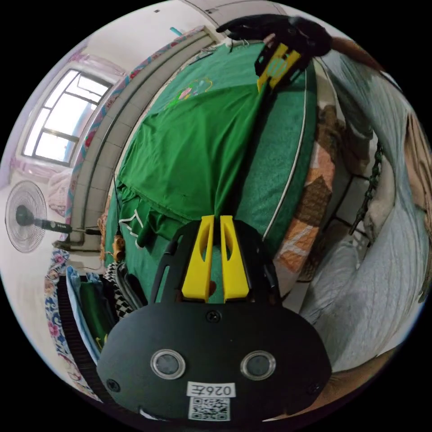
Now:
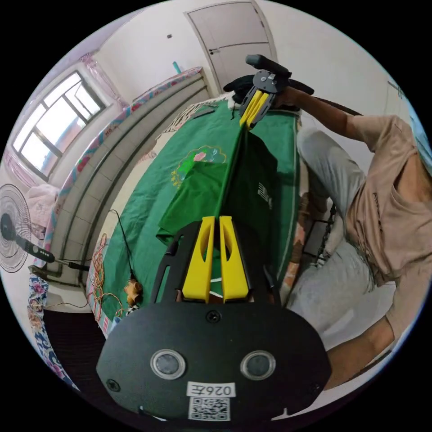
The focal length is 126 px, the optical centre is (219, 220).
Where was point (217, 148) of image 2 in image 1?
[204, 79]
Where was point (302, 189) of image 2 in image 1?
[322, 99]
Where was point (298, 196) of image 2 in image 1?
[315, 106]
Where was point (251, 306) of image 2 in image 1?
on the gripper
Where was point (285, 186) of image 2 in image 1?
[290, 93]
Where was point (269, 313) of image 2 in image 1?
on the gripper
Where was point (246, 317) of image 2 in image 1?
on the gripper
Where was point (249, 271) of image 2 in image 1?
on the gripper
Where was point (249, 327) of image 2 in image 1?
on the gripper
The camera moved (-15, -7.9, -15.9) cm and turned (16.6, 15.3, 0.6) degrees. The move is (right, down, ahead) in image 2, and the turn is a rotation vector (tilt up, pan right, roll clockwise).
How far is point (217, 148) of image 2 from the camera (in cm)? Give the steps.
Match in image 1: (204, 79)
Lens distortion: too large to triangulate
Depth: about 57.0 cm
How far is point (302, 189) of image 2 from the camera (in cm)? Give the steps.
Match in image 1: (322, 99)
Lens distortion: too large to triangulate
Depth: about 40.2 cm
